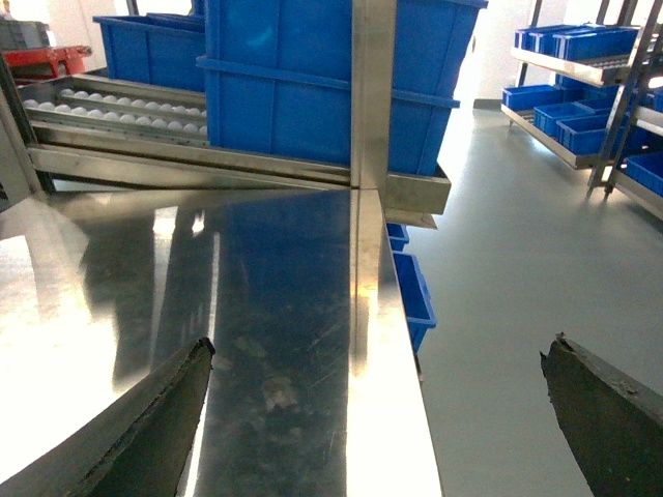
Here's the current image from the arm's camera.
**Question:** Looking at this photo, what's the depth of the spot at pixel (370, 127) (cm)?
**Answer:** approximately 69.7 centimetres

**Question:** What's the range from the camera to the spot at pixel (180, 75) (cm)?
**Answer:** approximately 118.2 centimetres

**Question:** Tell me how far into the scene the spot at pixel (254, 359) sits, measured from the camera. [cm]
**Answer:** approximately 39.1 centimetres

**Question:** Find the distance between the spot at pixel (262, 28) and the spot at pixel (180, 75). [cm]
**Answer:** approximately 58.3 centimetres

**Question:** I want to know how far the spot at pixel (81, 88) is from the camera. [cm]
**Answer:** approximately 112.7 centimetres

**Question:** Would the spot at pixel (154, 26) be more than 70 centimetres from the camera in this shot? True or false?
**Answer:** true

